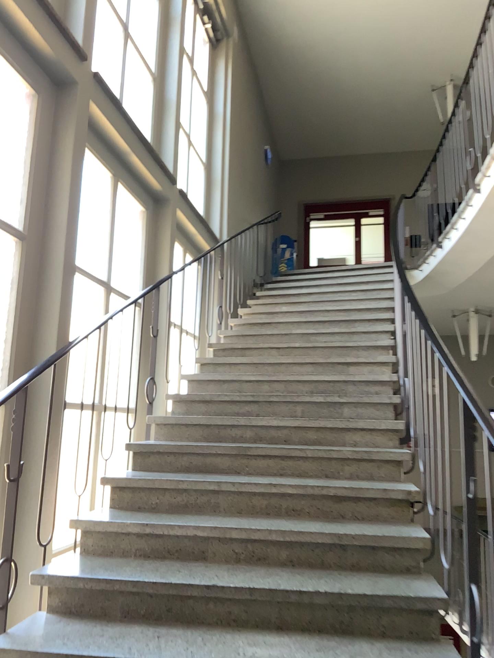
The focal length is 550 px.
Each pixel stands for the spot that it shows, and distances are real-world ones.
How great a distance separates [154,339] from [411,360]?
160cm

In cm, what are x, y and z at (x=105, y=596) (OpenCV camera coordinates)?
(-55, 107, 214)

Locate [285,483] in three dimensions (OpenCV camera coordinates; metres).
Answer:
(0.20, 0.81, 2.76)

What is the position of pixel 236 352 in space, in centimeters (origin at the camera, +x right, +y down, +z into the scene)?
(-8, 26, 470)

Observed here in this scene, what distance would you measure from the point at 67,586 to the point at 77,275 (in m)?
2.02

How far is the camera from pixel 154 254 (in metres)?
4.72

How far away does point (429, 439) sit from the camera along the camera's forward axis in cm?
277

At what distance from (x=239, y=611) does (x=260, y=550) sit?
34cm

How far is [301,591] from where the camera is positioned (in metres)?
2.08

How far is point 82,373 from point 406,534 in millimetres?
2058

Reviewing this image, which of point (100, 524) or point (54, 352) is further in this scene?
point (54, 352)

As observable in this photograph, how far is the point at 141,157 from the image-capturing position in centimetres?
411

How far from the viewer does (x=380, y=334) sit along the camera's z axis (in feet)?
15.5

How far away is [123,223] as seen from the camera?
4.37 meters

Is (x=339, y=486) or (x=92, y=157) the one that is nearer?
(x=339, y=486)

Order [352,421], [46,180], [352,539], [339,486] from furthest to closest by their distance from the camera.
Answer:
[352,421], [46,180], [339,486], [352,539]

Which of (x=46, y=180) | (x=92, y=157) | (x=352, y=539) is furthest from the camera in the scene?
(x=92, y=157)

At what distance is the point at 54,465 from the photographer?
277cm

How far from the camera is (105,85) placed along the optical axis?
369cm

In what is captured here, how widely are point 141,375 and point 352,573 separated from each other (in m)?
1.76

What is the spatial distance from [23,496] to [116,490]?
1.71 feet

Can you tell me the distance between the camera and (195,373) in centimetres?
445

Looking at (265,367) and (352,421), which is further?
(265,367)
